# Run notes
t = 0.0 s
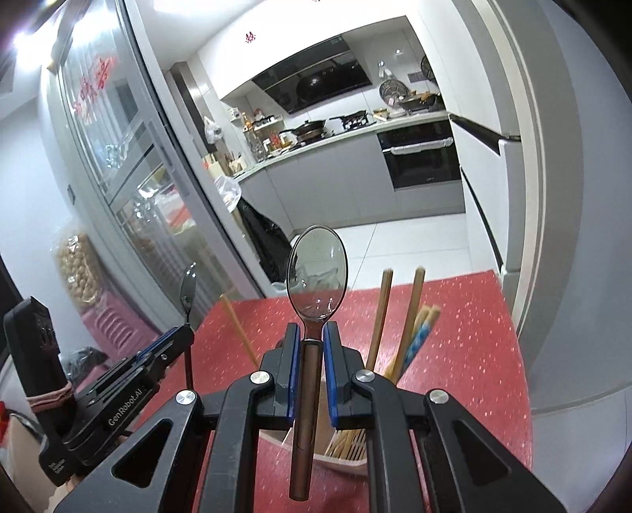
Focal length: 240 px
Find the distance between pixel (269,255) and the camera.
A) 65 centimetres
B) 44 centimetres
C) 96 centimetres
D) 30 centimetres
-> C) 96 centimetres
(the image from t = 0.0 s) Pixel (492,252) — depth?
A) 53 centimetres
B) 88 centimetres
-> A) 53 centimetres
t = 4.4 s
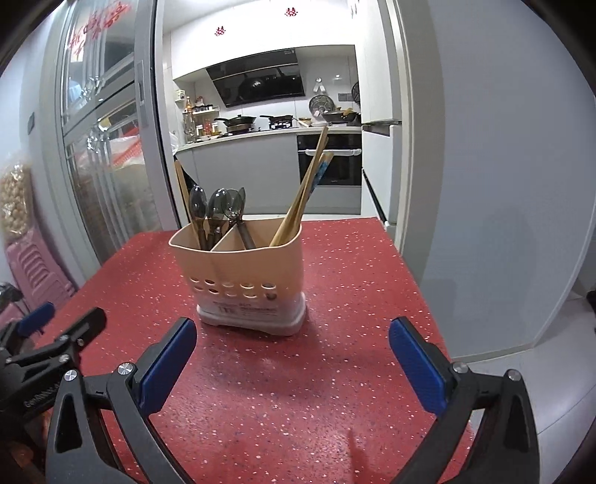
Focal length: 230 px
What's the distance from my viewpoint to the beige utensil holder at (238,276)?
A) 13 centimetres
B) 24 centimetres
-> B) 24 centimetres
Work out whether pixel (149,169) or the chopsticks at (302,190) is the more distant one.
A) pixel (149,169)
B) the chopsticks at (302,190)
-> A) pixel (149,169)
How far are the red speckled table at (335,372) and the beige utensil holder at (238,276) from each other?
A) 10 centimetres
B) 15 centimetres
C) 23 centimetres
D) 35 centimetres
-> B) 15 centimetres
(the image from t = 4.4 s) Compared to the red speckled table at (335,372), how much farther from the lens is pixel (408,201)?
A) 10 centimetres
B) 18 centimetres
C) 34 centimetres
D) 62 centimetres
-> B) 18 centimetres
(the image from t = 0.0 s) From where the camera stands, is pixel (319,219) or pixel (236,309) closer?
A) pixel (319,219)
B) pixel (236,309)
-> B) pixel (236,309)
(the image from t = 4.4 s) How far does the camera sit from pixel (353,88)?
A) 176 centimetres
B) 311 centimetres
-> A) 176 centimetres
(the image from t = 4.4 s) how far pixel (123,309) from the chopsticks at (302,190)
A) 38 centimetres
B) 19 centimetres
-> A) 38 centimetres
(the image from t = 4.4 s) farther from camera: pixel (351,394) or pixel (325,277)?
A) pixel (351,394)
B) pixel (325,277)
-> B) pixel (325,277)
